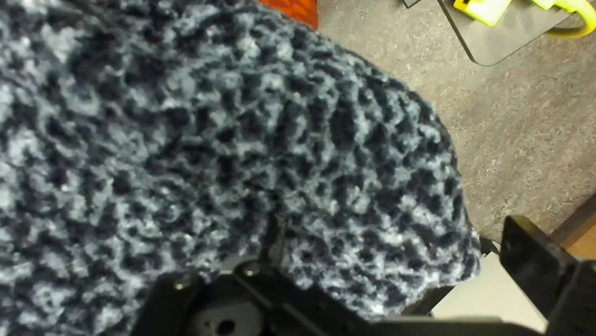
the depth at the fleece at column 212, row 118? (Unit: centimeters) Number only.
12.5
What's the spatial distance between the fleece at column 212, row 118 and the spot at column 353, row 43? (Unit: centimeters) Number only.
108.4
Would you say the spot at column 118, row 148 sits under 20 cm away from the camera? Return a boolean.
true
